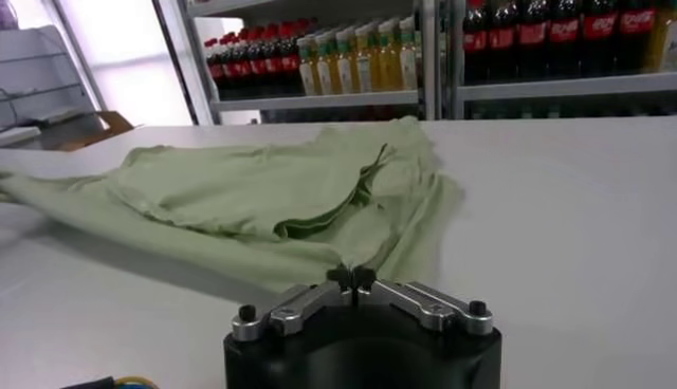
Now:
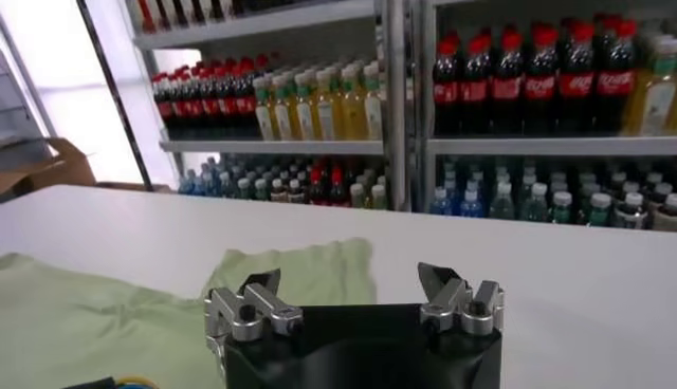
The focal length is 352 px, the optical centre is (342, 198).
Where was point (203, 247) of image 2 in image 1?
hidden
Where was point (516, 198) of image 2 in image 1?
hidden
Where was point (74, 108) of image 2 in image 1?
[123, 83]
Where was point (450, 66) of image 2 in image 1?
[479, 16]
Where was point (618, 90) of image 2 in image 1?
[639, 28]
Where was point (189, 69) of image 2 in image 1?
[236, 34]
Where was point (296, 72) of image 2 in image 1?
[336, 31]
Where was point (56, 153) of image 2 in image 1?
[107, 126]
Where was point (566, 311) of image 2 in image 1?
[566, 158]
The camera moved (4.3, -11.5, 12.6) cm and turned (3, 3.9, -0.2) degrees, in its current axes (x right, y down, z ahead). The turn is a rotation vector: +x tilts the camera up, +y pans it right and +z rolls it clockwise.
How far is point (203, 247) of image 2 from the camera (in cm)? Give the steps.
Match in image 1: hidden, so can't triangulate
Depth by eye ~ 44.4 cm
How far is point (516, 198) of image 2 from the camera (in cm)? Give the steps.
Match in image 1: hidden, so can't triangulate
Depth by eye ~ 97.0 cm
